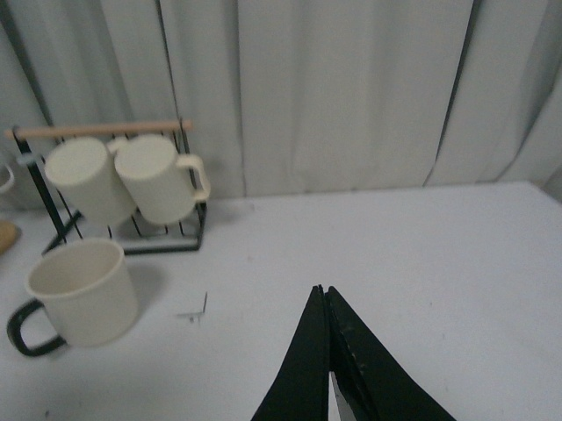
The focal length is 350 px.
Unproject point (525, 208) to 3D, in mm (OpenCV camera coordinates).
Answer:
(419, -11, 595)

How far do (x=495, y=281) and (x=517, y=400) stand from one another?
0.165 metres

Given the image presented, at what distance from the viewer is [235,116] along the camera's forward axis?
53.9 centimetres

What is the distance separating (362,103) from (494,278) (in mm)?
311

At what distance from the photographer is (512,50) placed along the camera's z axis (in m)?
0.498

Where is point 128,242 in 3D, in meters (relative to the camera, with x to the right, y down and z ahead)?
(-0.234, 0.043, 0.533)

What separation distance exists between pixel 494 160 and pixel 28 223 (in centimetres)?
83.0

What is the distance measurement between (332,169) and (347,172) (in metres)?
0.029

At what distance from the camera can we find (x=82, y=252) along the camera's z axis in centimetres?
40.1

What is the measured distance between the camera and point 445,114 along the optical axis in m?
0.562

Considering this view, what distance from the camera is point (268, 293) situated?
443mm

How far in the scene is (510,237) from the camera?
0.529m

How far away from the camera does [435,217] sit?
0.575 metres

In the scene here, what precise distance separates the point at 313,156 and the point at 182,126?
0.739 feet

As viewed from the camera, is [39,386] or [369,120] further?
[369,120]

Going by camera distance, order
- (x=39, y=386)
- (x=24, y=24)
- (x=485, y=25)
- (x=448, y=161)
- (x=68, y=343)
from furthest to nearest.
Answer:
(x=448, y=161)
(x=485, y=25)
(x=24, y=24)
(x=68, y=343)
(x=39, y=386)

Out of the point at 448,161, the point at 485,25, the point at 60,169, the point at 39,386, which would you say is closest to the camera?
the point at 39,386

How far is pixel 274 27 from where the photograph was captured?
0.458 meters

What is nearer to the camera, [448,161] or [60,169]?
[60,169]

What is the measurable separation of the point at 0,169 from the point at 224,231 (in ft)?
1.159

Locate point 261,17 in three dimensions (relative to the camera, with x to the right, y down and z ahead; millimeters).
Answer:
(-26, -256, 448)

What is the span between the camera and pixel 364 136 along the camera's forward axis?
0.575 meters

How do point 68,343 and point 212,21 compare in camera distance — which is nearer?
point 68,343
